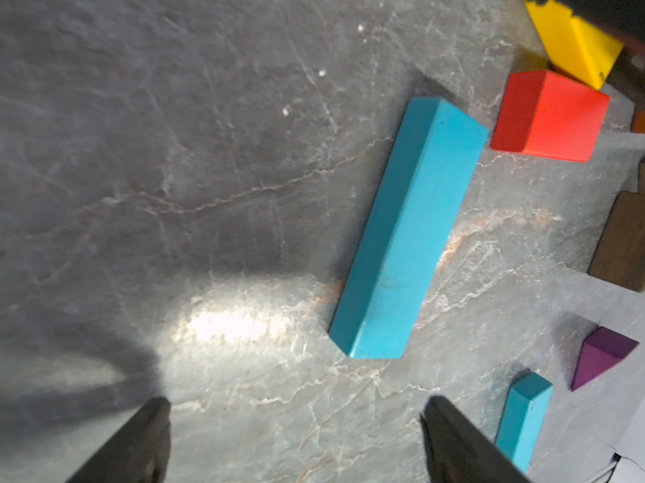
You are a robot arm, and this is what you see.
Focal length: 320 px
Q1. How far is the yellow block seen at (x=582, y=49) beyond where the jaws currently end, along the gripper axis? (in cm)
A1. About 8.5 centimeters.

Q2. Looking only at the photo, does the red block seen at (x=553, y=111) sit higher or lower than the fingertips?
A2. Higher.

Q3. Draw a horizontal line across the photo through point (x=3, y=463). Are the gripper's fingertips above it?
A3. Yes.

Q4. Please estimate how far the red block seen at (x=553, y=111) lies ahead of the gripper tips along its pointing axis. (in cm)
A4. About 7.6 centimeters.

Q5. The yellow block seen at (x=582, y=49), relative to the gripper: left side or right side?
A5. Right.

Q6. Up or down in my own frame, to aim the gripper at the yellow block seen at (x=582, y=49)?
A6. Up.

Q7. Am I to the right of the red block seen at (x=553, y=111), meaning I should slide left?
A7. No.

